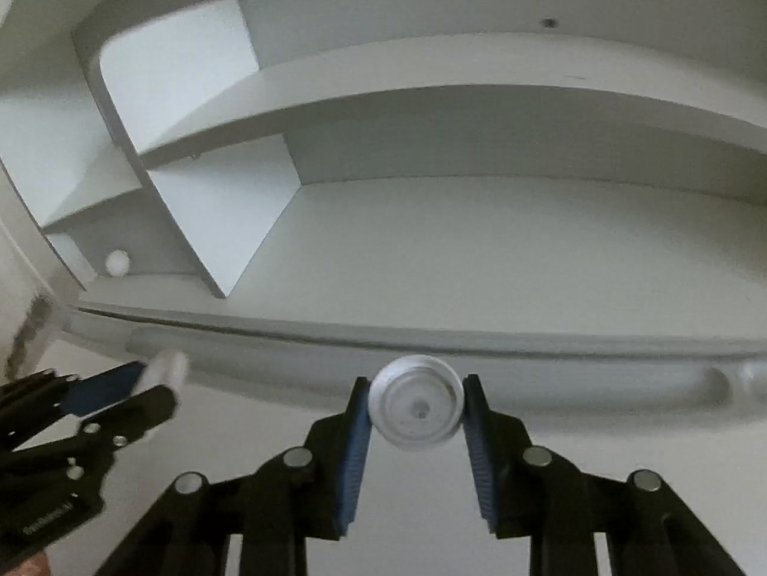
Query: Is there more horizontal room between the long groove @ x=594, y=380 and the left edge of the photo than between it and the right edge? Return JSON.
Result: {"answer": "yes"}
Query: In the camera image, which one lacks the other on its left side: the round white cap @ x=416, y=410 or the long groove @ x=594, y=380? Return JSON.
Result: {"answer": "the round white cap"}
